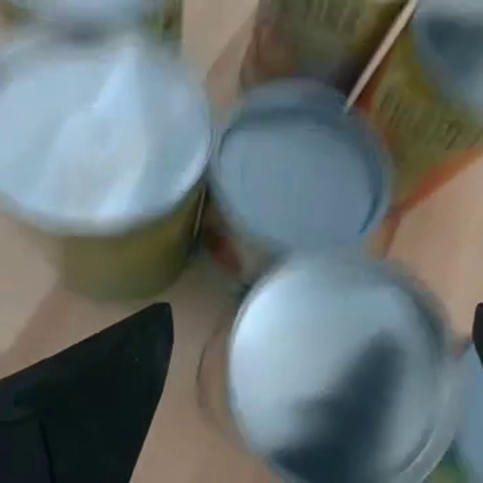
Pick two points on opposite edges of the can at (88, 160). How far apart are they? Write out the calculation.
Real size ≈ 6.4 cm
Edge pixels: (19, 221), (189, 72)
Size in the image = √((189 − 19)² + (221 − 72)²) = 226 px
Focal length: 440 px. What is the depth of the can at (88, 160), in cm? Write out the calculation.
Depth = focal length × real size ÷ size in the image = 440 × 6.4 ÷ 226 = 12.5 cm
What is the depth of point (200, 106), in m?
0.130
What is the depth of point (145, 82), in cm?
12.7
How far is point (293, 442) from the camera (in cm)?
11.2
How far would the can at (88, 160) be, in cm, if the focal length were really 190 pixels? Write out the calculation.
Depth = focal length × real size ÷ size in the image = 190 × 6.4 ÷ 226 = 5.4 cm
